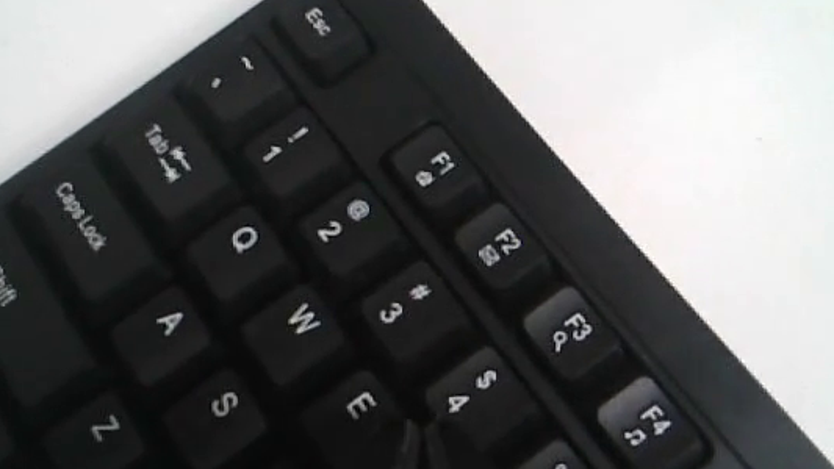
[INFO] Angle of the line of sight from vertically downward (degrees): 18°
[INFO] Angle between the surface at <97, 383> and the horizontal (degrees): 2°
